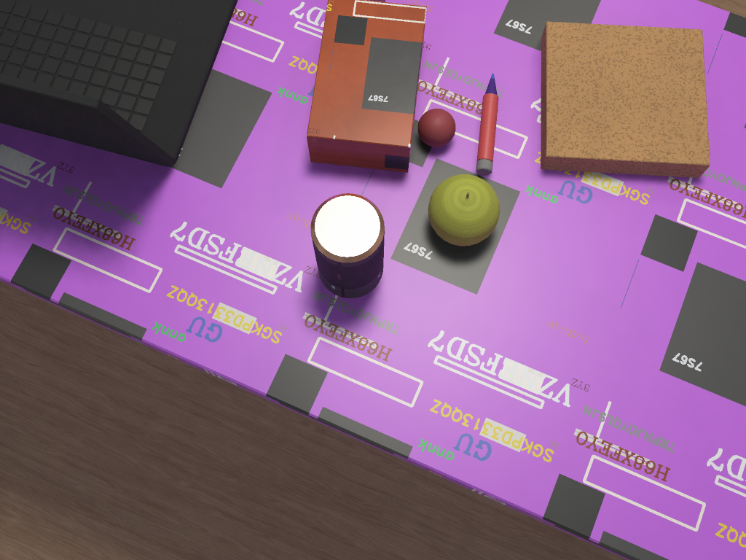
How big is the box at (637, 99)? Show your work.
Real size ≈ 17.0 cm
Endpoints: (541, 95), (705, 103)
Size in the image = √((705 - 541)² + (103 - 95)²) = 164 px
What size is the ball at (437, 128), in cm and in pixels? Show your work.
Real size ≈ 3.9 cm
Endpoints: (423, 114), (450, 141)
Size in the image = √((450 - 423)² + (141 - 114)²) = 38 px
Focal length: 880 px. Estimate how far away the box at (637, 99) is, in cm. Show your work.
Distance from the camera = focal length · real size / size in the image = 880 · 17.0 / 164 = 91.2 cm
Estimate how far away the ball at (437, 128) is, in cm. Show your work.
Distance from the camera = focal length · real size / size in the image = 880 · 3.9 / 38 = 90.3 cm
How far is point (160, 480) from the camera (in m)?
1.76
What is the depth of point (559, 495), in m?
0.83
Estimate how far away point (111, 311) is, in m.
0.89
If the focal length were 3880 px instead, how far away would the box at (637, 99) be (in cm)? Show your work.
Distance from the camera = focal length · real size / size in the image = 3880 · 17.0 / 164 = 402.2 cm
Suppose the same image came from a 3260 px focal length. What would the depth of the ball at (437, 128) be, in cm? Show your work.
Distance from the camera = focal length · real size / size in the image = 3260 · 3.9 / 38 = 334.6 cm
